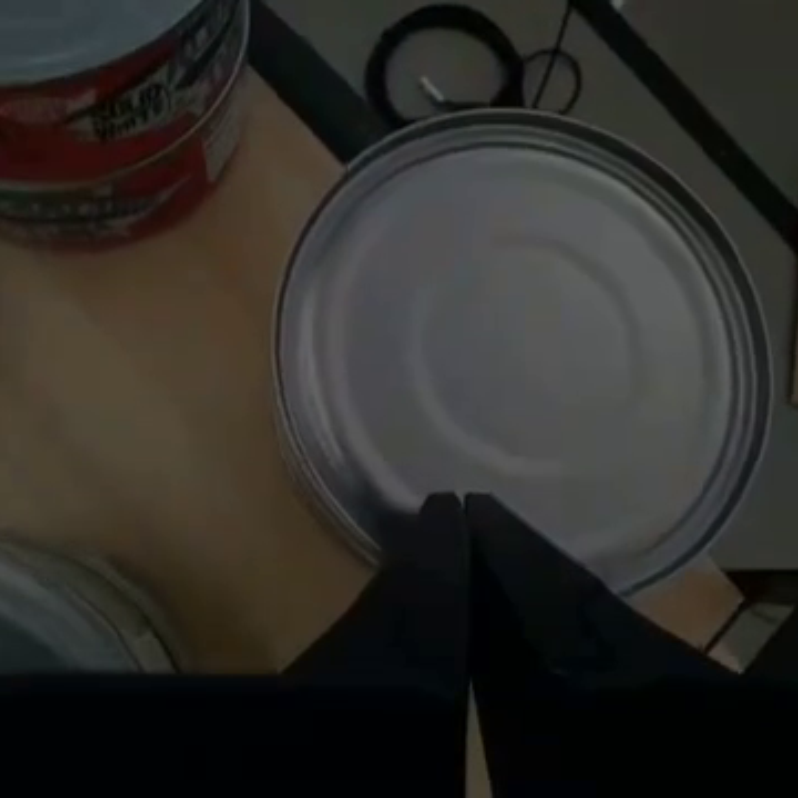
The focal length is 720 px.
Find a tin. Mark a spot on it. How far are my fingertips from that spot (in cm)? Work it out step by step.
Where the fingertips would meet: at (456, 525), depth ≈ 10.9 cm
Tin: at (524, 364), depth ≈ 12.8 cm
Ahead = object depth - fingertip depth = 12.8 - 10.9 = 1.9 cm
Right of the fingertips ≈ 1.4 cm
Down from the fingertips ≈ -2.5 cm
Total distance = sqrt(ahead^2 + right^2 + down^2) = sqrt(1.9^2 + 1.4^2 + (-2.5)^2) = 3.4 cm
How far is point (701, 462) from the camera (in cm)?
12.9
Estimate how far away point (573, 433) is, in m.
0.127
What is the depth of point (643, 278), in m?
0.133
